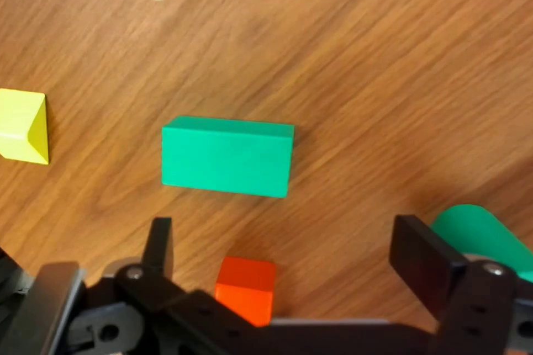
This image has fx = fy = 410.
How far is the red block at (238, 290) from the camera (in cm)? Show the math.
Real size ≈ 3.1 cm
Endpoints: (214, 287), (273, 295)
Apparent size = √((273 - 214)² + (295 - 287)²) = 60 px
Depth = focal length · real size / apparent size = 410 · 3.1 / 60 = 21.2 cm
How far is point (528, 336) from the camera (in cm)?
11.4
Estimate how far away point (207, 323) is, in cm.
8.6
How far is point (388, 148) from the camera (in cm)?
20.9
